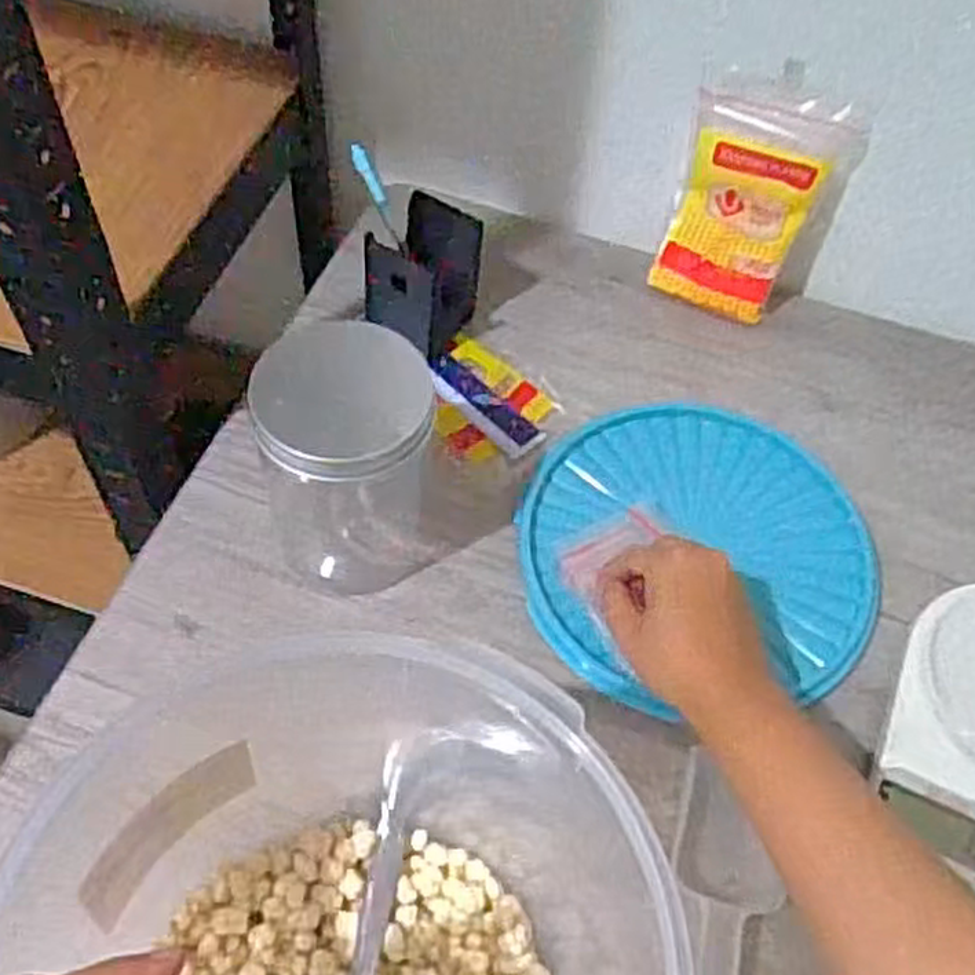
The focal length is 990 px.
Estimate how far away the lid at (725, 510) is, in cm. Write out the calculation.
Edges: (518, 563), (879, 563)
Physical size ≈ 21.5 cm
Apparent size = 879 − 518 = 361 px
Depth = focal length × physical size / apparent size = 990 × 21.5 / 361 = 59.0 cm
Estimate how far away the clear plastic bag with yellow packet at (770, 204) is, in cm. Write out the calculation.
Edges: (794, 87), (714, 311)
Physical size ≈ 15.9 cm
Apparent size = √((794 − 714)² + (311 − 87)²) = 238 px
Depth = focal length × physical size / apparent size = 990 × 15.9 / 238 = 66.1 cm
